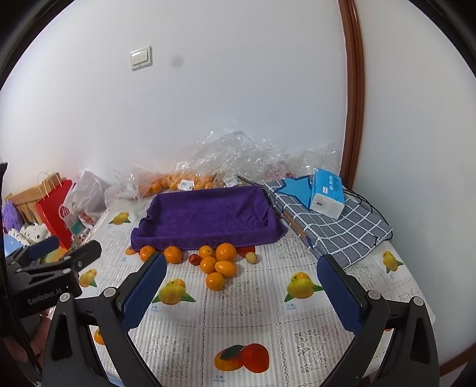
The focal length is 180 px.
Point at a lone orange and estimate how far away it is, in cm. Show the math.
Location: (215, 280)
Edge pixels: (205, 281), (225, 281)
Size in pixels = 225 - 205 = 20 px
True size ≈ 3.6 cm
Depth = focal length · true size / size in pixels = 180 · 3.6 / 20 = 32.4 cm
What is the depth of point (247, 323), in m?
0.255
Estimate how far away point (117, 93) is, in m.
0.504
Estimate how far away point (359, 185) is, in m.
0.655
